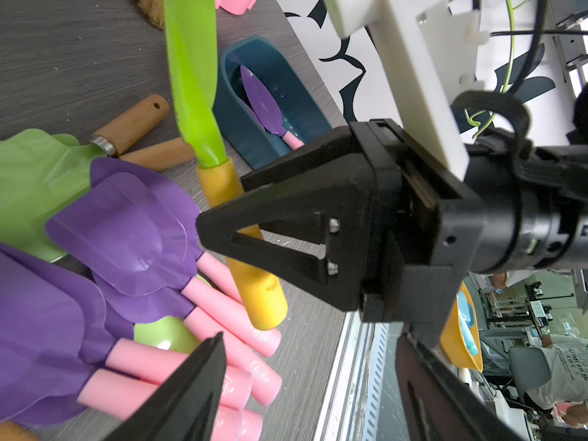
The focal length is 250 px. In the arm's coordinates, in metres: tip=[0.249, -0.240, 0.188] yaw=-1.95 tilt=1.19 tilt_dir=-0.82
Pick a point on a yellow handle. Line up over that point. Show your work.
Yellow handle: at (259, 283)
Going straight down, the gripper lands at: (169, 358)
Offset right in the image ≈ -0.001 m
Offset up in the image ≈ 0.030 m
Image right, in the arm's axes = (cos(yaw), sin(yaw)) = (cos(-1.95), sin(-1.95)) = (-0.370, -0.929)
Image up, in the arm's axes = (-sin(yaw), cos(yaw)) = (0.929, -0.370)
Move = offset right · image right + offset up · image up = -0.001 · (-0.370, -0.929) + 0.030 · (0.929, -0.370) = (0.028, -0.010) m
Target = tip + move = (0.249, -0.240) + (0.028, -0.010) = (0.277, -0.250) m
Distance to move = √(0.028² + (-0.010)²) = 0.030 m
Already lined up (within 0.02 m)? 0.030 ≥ 0.02, so no
